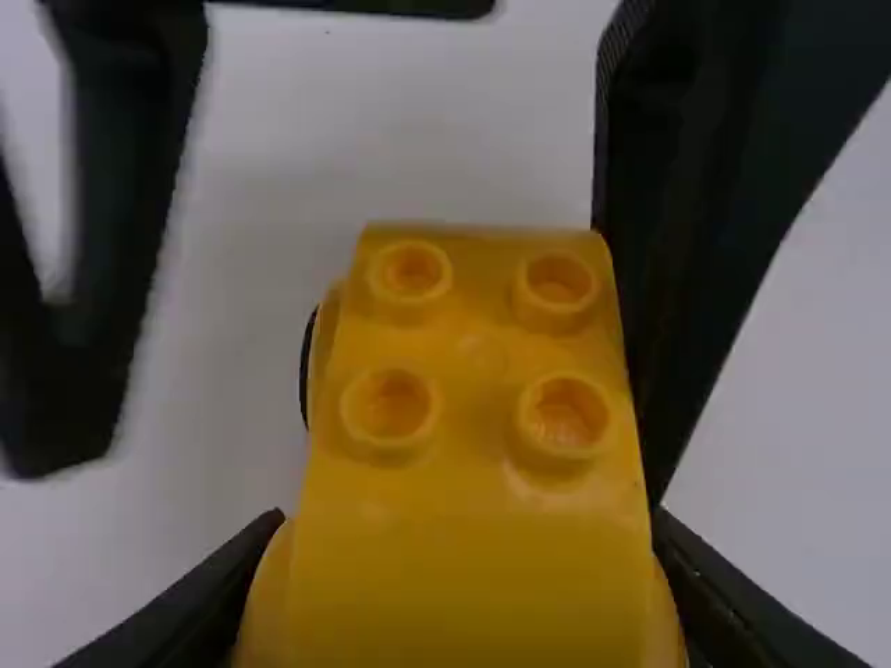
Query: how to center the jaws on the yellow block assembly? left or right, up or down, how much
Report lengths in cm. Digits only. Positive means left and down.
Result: (-0.1, -3.6)
